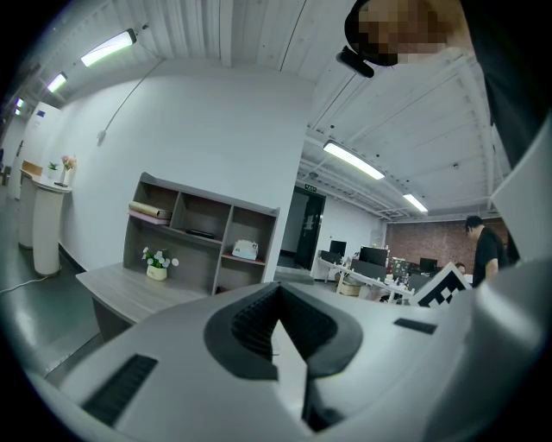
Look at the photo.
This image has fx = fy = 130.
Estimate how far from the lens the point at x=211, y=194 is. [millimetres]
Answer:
717 mm
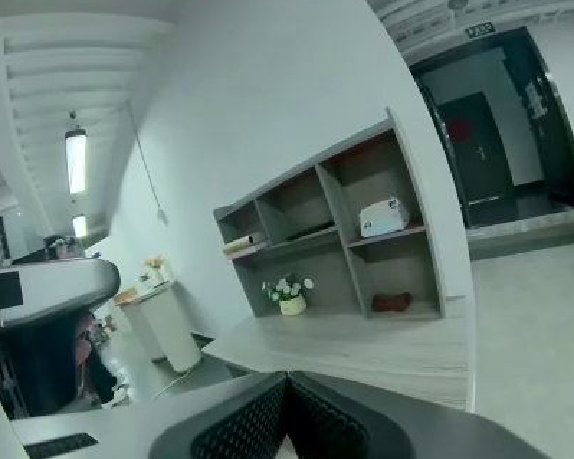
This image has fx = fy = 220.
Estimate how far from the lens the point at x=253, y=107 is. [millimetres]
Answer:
902 mm
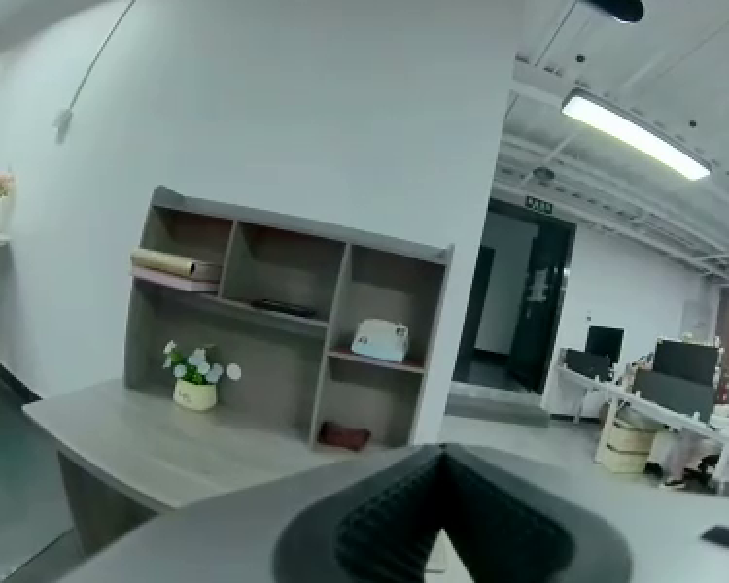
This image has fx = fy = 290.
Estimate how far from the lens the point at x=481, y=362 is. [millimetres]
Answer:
3690 mm
